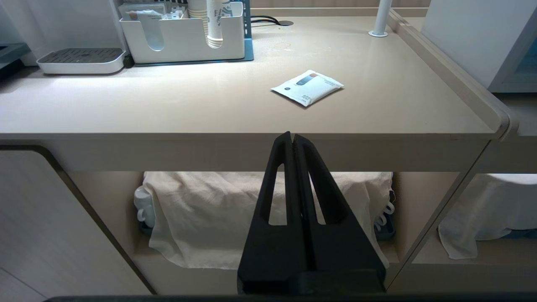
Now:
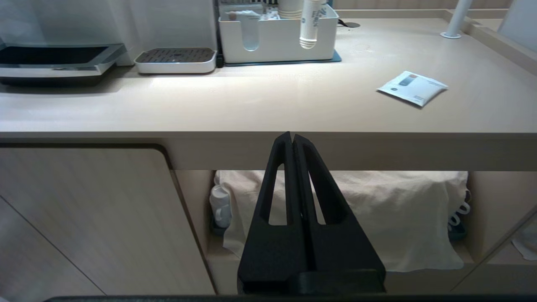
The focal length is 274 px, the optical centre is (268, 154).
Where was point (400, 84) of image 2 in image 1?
[297, 83]
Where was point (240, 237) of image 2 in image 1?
[167, 237]
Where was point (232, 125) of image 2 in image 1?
[107, 127]
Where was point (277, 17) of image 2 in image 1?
[180, 17]
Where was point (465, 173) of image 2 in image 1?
[390, 173]
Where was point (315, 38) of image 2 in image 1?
[221, 38]
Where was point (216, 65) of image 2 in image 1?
[124, 65]
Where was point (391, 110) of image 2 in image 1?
[274, 111]
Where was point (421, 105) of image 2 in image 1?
[306, 105]
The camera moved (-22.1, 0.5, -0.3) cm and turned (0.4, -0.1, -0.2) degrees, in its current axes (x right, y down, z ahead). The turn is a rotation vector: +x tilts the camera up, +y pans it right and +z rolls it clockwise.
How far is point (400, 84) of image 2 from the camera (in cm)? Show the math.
In image 1: (297, 83)
Lens distortion: small
Without the rotation = (297, 83) rotated by (-0.4, 0.1, 0.2) degrees = (298, 85)
Parallax in x = 298 - 400 = -102 px
Pixels from centre = 298 - 268 = 30 px
Depth = (focal length * move right - pixels from centre * move ahead) / parallax = (274 * (-22.1) - 30 * (-0.3)) / (-102) = (-6055.4 - (-9)) / (-102) = -6046.4 / (-102) = 59.3 cm
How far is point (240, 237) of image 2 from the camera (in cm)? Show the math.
In image 1: (167, 237)
Lens distortion: small
Without the rotation = (167, 237) rotated by (-0.4, 0.1, 0.2) degrees = (167, 239)
Parallax in x = 167 - 240 = -73 px
Pixels from centre = 167 - 268 = -101 px
Depth = (focal length * move right - pixels from centre * move ahead) / parallax = (274 * (-22.1) - (-101) * (-0.3)) / (-73) = (-6055.4 - 30.3) / (-73) = -6085.7 / (-73) = 83.4 cm
